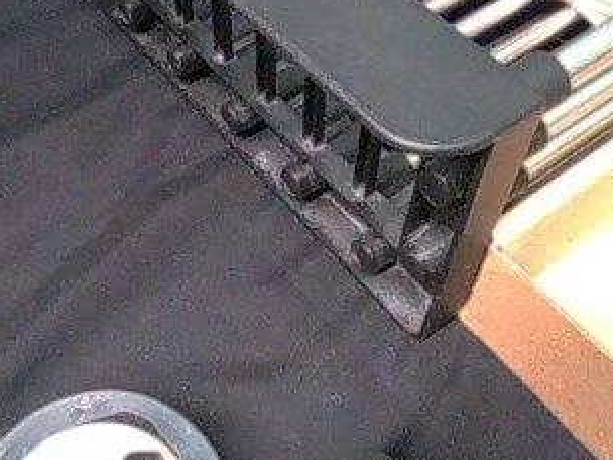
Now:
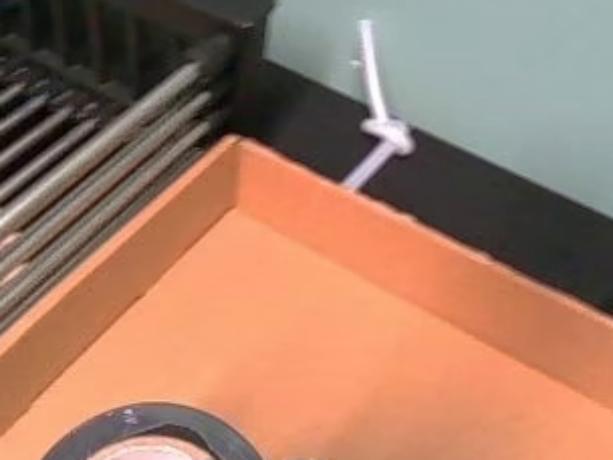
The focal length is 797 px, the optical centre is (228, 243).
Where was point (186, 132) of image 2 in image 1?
out of view
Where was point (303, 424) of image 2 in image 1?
out of view
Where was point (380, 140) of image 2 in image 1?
out of view
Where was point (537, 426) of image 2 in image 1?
out of view
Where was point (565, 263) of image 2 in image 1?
out of view
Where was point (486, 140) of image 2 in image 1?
out of view
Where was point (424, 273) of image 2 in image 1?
out of view
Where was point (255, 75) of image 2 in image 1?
out of view
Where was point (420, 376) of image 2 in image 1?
out of view
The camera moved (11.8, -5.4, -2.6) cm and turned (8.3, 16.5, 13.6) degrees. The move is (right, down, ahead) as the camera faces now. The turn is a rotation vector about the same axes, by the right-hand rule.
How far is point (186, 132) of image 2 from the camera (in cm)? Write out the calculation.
In image 1: out of view, so can't triangulate
Estimated depth ~ 32.1 cm
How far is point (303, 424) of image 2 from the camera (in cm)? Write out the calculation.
In image 1: out of view, so can't triangulate
Estimated depth ~ 28.5 cm
